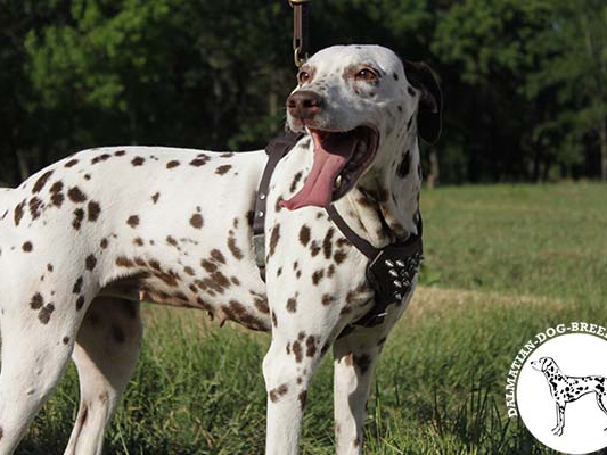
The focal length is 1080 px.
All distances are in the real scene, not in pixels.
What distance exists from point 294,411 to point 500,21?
169ft

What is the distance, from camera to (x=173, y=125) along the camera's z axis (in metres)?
45.5

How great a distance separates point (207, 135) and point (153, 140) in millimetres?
6924

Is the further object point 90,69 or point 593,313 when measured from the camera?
point 90,69

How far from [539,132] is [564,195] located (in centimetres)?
2106

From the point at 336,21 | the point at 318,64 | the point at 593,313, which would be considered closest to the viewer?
the point at 318,64

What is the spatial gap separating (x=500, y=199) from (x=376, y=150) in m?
32.8

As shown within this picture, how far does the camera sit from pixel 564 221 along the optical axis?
25.3 m

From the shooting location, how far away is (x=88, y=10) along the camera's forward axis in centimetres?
4091

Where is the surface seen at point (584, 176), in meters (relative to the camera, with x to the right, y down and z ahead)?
(16.31, -2.94, 62.38)

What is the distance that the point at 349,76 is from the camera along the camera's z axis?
387cm

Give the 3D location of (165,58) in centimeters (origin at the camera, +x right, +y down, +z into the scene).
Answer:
(-538, -661, 4208)

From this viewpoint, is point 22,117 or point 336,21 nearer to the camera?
point 22,117

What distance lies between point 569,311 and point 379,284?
4917 millimetres

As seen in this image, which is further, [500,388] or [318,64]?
[500,388]

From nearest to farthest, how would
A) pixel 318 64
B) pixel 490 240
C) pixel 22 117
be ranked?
pixel 318 64
pixel 490 240
pixel 22 117

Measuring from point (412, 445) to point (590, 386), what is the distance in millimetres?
1131

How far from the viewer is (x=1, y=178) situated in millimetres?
43295

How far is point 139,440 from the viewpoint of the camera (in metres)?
5.52

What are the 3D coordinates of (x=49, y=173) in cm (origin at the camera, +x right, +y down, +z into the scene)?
(-109, -23, 464)

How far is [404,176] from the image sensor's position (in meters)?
4.12

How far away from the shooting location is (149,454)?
17.9ft

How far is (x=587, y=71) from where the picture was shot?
5591 cm
